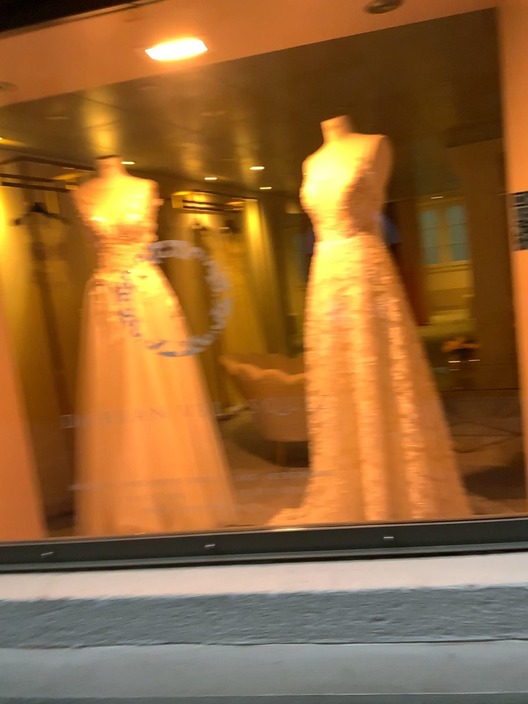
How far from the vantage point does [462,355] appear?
456cm

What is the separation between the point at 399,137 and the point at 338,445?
293cm

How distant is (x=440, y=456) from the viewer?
2324mm

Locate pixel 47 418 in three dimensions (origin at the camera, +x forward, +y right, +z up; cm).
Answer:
(325, -120, -41)

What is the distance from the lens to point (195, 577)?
1680 mm

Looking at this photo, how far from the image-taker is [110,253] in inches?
98.7

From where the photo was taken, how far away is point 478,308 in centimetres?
446

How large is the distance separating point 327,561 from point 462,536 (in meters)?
0.38

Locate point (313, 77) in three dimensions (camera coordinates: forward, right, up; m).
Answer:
(3.01, 0.26, 1.37)

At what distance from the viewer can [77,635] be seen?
171 centimetres

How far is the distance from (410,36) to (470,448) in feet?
7.45

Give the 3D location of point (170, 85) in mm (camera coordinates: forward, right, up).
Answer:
(2773, -436, 1223)

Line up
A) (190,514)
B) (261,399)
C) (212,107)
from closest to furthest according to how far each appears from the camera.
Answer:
1. (190,514)
2. (212,107)
3. (261,399)

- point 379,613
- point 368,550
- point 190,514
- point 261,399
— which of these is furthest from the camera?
point 261,399

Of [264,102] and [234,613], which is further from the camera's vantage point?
[264,102]

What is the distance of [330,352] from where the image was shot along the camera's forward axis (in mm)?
2389

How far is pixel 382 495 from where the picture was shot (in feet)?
7.64

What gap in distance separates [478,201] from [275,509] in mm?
2964

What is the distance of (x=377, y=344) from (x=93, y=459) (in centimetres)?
132

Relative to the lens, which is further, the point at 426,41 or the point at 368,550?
the point at 426,41

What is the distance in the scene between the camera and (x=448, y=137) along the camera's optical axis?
438 cm

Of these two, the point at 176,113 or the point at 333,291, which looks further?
the point at 176,113

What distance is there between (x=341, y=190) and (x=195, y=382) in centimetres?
105
